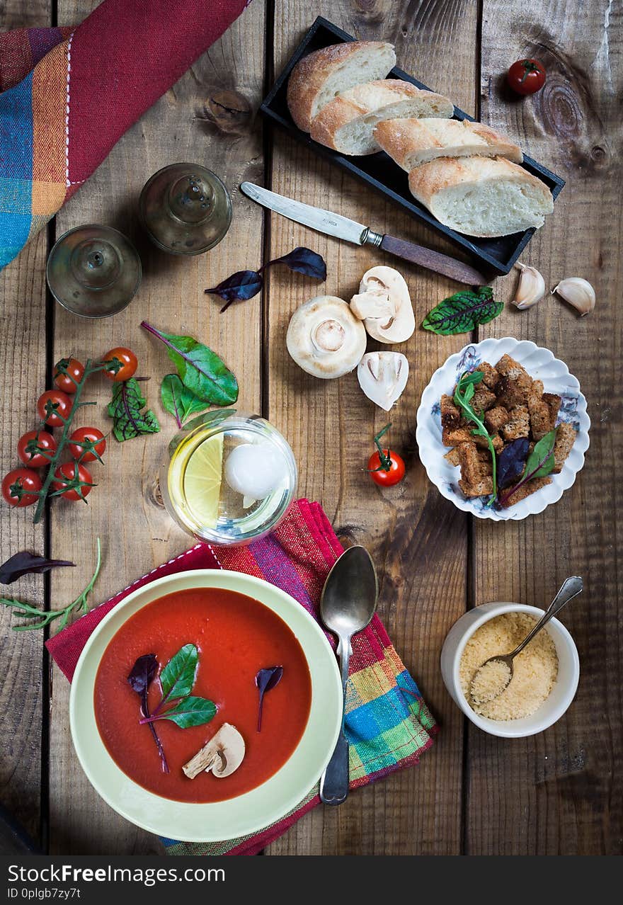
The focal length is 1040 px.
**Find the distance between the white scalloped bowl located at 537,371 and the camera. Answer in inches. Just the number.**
33.5

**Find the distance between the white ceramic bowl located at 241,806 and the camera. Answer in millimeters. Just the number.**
789

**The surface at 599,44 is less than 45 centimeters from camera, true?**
no

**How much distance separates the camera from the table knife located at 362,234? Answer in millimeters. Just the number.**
843

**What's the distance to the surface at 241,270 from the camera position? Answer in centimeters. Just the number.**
84.9

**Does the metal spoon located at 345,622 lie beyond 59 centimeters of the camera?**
yes

